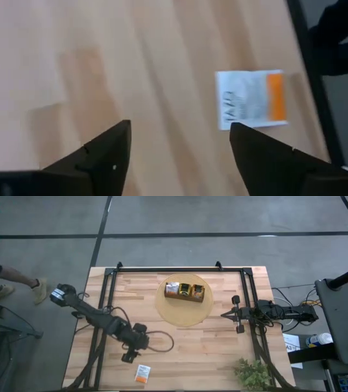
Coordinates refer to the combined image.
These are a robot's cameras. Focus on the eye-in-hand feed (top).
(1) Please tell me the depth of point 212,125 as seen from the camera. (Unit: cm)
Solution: 25.0 cm
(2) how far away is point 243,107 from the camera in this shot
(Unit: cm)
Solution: 25.7 cm
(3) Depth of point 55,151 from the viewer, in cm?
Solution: 21.5 cm
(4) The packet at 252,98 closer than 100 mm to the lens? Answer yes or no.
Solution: no
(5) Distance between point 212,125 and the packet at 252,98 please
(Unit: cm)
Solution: 6.0 cm
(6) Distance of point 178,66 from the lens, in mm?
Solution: 243 mm
